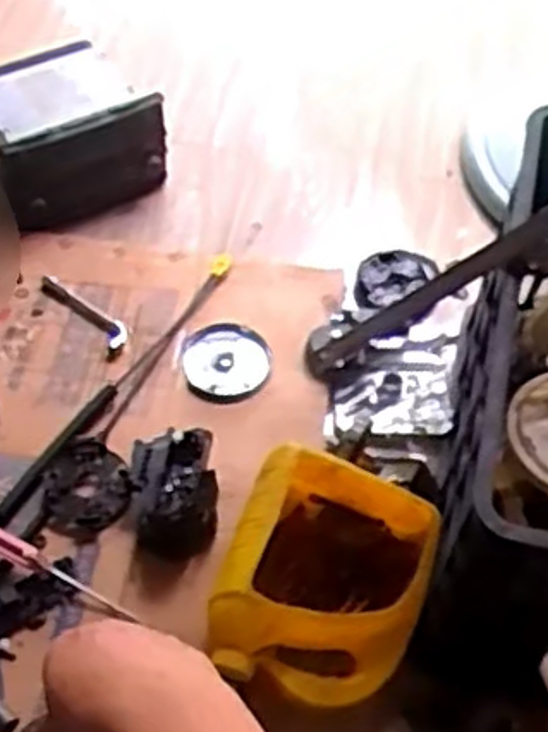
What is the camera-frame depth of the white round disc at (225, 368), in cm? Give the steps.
Edges: (177, 363), (272, 363)
Real size across the line of sight ≈ 10.3 cm
Size in the image = 272 - 177 = 95 px
Focal length ≈ 1030 px
Depth = focal length * real size / size in the image = 1030 * 10.3 / 95 = 111.7 cm
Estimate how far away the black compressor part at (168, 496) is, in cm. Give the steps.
Edges: (170, 430), (181, 564)
Real size across the line of sight ≈ 13.3 cm
Size in the image = sqrt((181 - 170)^2 + (564 - 430)^2) = 134 px
Depth = focal length * real size / size in the image = 1030 * 13.3 / 134 = 102.2 cm
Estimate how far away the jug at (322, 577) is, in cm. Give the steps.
Edges: (370, 472), (287, 699)
Real size across the line of sight ≈ 22.1 cm
Size in the image = sqrt((370 - 287)^2 + (699 - 472)^2) = 242 px
Depth = focal length * real size / size in the image = 1030 * 22.1 / 242 = 94.1 cm
